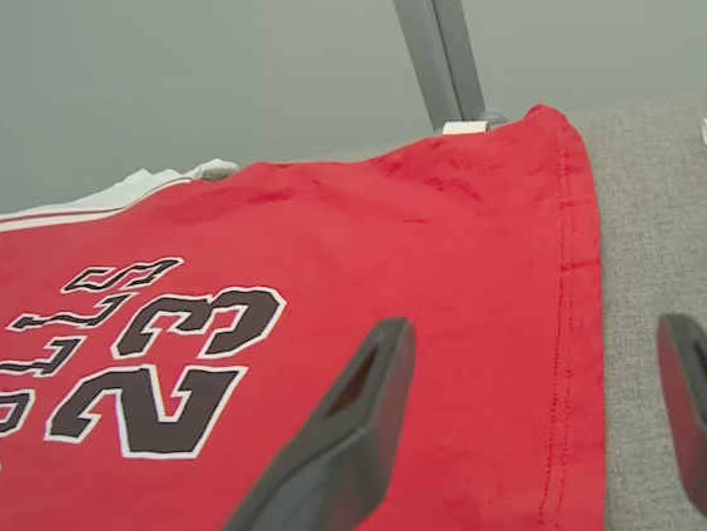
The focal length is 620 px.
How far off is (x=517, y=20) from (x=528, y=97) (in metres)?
0.087

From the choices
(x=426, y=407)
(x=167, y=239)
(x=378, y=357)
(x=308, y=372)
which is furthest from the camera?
(x=167, y=239)

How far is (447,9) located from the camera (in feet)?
2.198

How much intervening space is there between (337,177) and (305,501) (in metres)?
0.310

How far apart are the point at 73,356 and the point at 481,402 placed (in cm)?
19.9

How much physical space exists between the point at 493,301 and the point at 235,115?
0.603 m

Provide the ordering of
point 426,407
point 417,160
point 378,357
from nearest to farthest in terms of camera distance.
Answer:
point 378,357
point 426,407
point 417,160

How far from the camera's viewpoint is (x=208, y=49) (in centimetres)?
74.2

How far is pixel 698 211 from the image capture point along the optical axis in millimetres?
246

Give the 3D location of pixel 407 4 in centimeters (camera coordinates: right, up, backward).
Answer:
(5.8, 27.8, -66.8)

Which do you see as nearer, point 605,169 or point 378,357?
point 378,357

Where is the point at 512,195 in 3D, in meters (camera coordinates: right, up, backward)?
(0.076, 0.034, -0.294)

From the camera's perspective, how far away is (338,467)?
8.0 centimetres

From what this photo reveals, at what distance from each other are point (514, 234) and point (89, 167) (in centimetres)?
71.9

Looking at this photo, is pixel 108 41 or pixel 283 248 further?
pixel 108 41

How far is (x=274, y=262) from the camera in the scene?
0.321 meters

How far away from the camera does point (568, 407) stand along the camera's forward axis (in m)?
0.188

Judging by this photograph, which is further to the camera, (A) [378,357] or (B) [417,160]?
(B) [417,160]

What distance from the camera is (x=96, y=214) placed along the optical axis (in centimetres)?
45.0

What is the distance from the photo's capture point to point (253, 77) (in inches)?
29.51

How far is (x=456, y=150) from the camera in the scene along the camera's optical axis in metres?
0.334

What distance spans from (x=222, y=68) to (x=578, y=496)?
2.259 ft

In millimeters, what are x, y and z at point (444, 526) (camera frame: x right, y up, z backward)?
(25, -74, -172)
